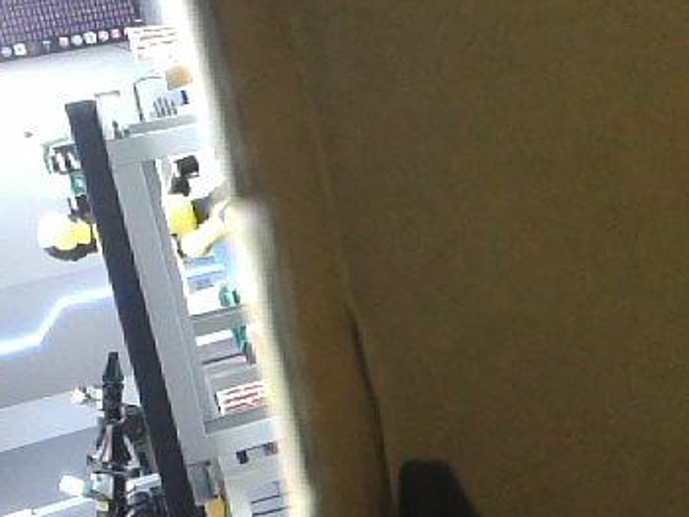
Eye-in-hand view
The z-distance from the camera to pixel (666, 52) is 13.9 centimetres.
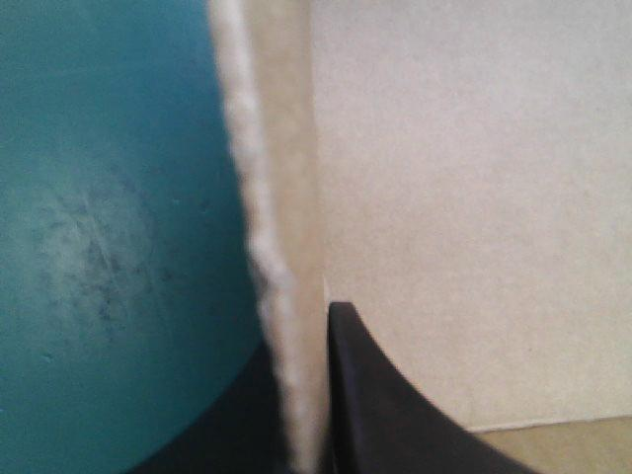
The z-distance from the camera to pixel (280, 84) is 14.7 centimetres.
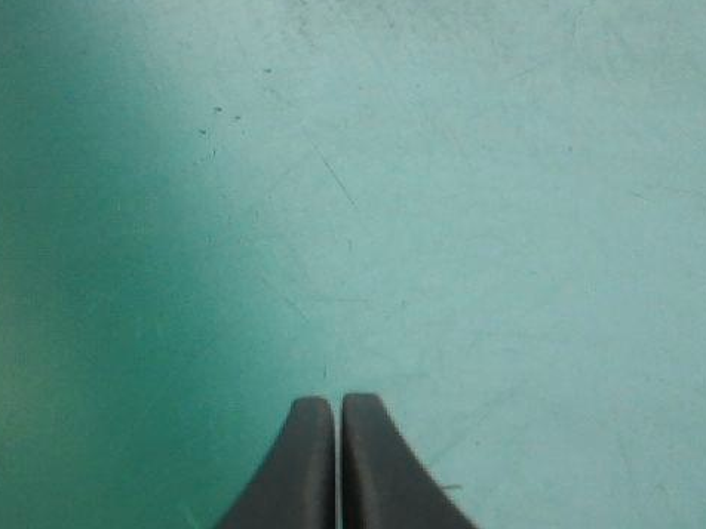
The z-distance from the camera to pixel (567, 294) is 27.6 centimetres.
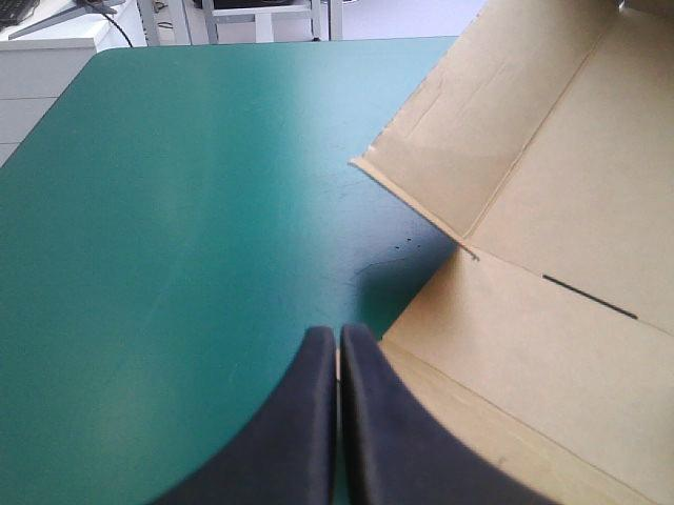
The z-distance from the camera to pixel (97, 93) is 61.8 centimetres.
